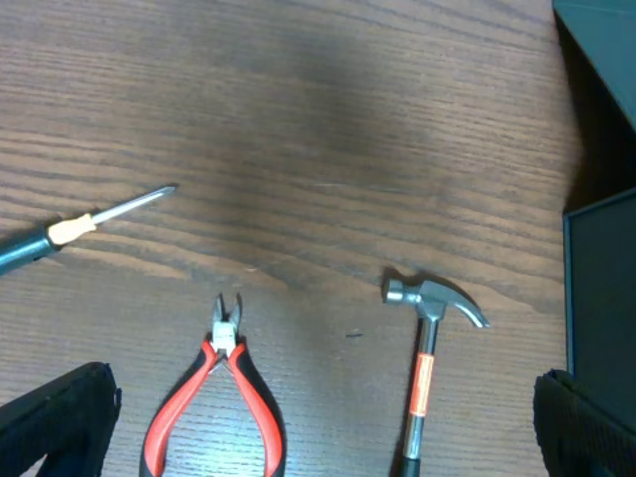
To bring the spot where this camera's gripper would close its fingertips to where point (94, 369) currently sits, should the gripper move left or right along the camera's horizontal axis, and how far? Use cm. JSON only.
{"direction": "left", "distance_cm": 4.8}

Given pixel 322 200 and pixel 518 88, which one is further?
pixel 518 88

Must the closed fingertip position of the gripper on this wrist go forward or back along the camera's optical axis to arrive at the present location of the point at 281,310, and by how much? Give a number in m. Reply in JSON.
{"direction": "forward", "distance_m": 0.170}

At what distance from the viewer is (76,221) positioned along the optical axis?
25.6 centimetres

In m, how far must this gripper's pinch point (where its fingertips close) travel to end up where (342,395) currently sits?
0.175

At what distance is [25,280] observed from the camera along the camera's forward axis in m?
0.256

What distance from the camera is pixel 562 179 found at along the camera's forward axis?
29.7 centimetres

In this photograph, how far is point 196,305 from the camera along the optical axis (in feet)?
0.859

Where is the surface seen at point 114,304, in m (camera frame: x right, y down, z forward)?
(-0.121, 0.039, 0.258)

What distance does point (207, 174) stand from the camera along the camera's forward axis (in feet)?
0.909

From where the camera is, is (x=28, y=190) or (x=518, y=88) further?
(x=518, y=88)

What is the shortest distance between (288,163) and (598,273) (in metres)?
0.204

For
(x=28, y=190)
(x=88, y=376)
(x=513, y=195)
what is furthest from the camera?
(x=513, y=195)

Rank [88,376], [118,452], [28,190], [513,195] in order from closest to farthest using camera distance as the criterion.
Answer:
[88,376], [118,452], [28,190], [513,195]

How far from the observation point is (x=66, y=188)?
0.268 meters

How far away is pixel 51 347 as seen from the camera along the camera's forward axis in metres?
0.251

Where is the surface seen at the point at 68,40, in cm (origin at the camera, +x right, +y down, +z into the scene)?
(-16.5, -13.1, 28.6)

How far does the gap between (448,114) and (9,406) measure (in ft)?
0.956

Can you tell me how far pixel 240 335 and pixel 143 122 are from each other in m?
0.150

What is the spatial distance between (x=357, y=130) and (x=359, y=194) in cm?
4.5

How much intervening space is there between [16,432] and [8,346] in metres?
0.226

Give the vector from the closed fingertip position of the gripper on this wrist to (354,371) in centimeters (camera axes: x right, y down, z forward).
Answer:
(2.1, 4.7, 16.7)

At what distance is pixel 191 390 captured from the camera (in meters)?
0.243

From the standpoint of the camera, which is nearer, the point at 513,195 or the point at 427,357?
the point at 427,357

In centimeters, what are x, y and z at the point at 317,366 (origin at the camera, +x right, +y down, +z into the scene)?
(0.0, 7.8, 26.1)

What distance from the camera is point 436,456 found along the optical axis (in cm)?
25.7

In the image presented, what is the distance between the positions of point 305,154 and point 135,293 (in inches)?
5.38
